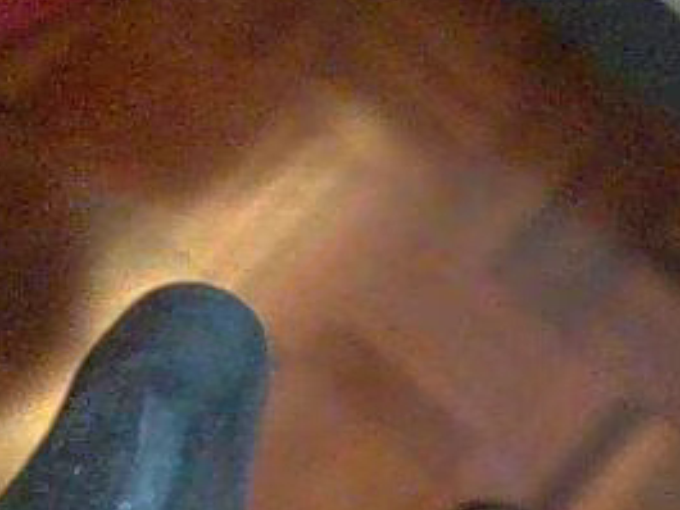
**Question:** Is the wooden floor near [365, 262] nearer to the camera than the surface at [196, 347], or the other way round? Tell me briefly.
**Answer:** The surface at [196, 347] is closer to the camera.

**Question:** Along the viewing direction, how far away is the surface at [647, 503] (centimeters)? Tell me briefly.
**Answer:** It's about 65.4 centimeters away.

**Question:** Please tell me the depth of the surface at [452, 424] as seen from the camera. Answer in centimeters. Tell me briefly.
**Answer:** It's roughly 66.6 centimeters from the lens.

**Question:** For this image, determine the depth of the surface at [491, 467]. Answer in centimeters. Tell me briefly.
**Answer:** That's 66.0 centimeters.

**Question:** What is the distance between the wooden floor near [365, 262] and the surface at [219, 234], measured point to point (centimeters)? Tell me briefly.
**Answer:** They're about 9.8 centimeters apart.

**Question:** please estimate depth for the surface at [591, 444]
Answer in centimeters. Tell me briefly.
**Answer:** Roughly 66.3 centimeters from the viewpoint.

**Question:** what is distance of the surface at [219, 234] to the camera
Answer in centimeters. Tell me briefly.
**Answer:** Around 69.3 centimeters.

